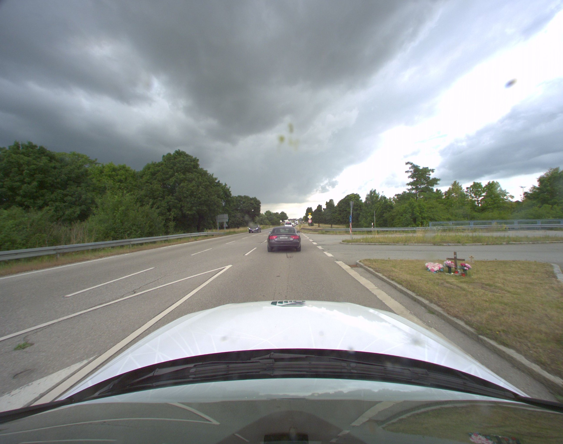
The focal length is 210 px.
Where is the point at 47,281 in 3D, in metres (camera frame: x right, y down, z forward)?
(-6.67, 1.67, 5.91)

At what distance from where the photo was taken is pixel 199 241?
65.8 ft

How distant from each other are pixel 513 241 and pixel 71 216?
35.9 metres

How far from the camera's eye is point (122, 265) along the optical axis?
8.16 m

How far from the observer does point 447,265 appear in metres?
5.87

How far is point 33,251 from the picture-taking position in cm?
799

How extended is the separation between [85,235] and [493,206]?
52871 mm

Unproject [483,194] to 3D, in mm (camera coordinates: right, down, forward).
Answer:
(34783, -4575, 37029)

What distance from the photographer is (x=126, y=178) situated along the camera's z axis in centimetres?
3077

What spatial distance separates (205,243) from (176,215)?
11.6 m

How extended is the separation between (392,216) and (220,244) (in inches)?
1043

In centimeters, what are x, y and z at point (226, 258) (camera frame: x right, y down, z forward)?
(-266, 169, 941)

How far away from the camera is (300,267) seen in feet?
23.5

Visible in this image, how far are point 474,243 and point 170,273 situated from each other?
1698 cm

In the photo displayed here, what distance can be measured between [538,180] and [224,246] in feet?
157

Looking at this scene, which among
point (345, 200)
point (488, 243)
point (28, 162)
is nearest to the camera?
point (488, 243)

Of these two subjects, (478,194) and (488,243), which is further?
(478,194)

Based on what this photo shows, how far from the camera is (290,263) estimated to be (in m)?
7.91

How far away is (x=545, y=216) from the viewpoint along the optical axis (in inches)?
1000

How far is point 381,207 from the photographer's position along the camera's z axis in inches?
1523

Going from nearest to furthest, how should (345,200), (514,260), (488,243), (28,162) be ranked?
(514,260) < (488,243) < (28,162) < (345,200)

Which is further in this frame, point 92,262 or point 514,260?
point 92,262

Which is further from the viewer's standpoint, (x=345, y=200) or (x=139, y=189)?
(x=345, y=200)
